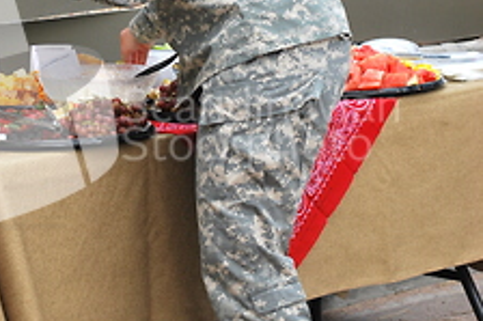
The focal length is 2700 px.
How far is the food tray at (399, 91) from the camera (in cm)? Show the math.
Endpoints: (341, 98), (444, 84)
Real size: about 29.9 cm
Size in pixels = sqrt((444 - 341)^2 + (98 - 84)^2) = 104 px
Distance from the camera = focal length * real size / size in pixels = 2700 * 29.9 / 104 = 776.2 cm
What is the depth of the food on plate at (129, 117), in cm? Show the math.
Endpoints: (119, 98), (119, 134)
Real size: about 9.5 cm
Size in pixels = 134 - 98 = 36 px
Distance from the camera = focal length * real size / size in pixels = 2700 * 9.5 / 36 = 712.5 cm
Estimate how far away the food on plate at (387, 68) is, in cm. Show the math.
Endpoints: (347, 77), (441, 77)
Real size: about 27.8 cm
Size in pixels = 441 - 347 = 94 px
Distance from the camera = focal length * real size / size in pixels = 2700 * 27.8 / 94 = 798.5 cm
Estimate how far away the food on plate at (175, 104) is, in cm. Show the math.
Endpoints: (145, 101), (198, 101)
Real size: about 14.4 cm
Size in pixels = 198 - 145 = 53 px
Distance from the camera = focal length * real size / size in pixels = 2700 * 14.4 / 53 = 733.6 cm
